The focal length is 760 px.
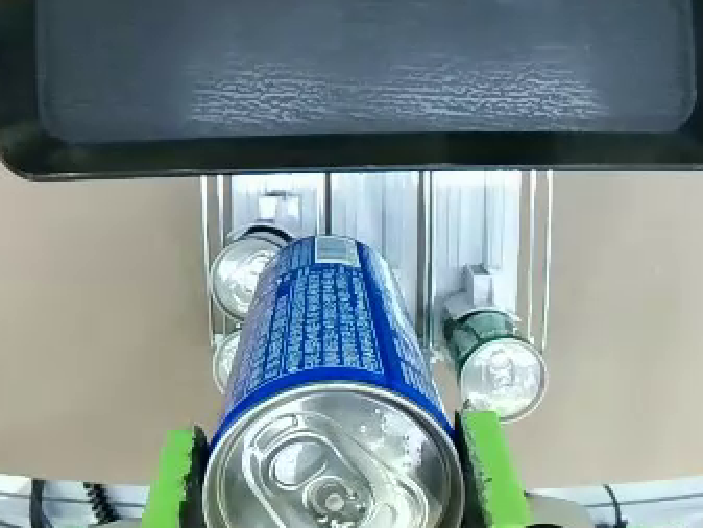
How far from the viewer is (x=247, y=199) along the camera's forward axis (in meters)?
0.55

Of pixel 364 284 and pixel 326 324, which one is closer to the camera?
pixel 326 324

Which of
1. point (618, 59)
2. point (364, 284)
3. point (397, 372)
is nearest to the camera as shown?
point (397, 372)

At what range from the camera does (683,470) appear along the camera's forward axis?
59.6 cm

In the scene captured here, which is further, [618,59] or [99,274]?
[99,274]

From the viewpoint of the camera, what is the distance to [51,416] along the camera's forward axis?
594mm

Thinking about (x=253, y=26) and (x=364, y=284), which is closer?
(x=364, y=284)

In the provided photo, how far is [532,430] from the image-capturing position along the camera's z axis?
0.59 metres

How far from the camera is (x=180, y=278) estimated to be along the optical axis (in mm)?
572

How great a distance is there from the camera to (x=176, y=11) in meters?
0.38

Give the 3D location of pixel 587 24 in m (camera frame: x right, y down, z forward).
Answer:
(0.128, -0.127, 0.379)

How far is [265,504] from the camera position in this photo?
0.14 metres

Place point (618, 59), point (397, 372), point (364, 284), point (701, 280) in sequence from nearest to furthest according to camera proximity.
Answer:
point (397, 372) → point (364, 284) → point (618, 59) → point (701, 280)

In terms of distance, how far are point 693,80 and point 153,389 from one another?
17.82 inches

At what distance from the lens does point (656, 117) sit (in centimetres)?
38.9

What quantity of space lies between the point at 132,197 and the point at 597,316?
1.224 ft

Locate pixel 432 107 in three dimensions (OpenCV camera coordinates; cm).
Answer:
(4.3, -8.1, 38.9)

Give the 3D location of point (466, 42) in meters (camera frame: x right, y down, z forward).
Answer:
(0.061, -0.115, 0.383)

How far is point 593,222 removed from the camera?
0.56m

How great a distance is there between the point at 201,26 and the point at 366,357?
28.7 centimetres

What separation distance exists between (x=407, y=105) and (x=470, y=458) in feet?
0.91

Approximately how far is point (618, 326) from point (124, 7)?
1.407 ft

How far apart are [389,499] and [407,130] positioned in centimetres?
27.9
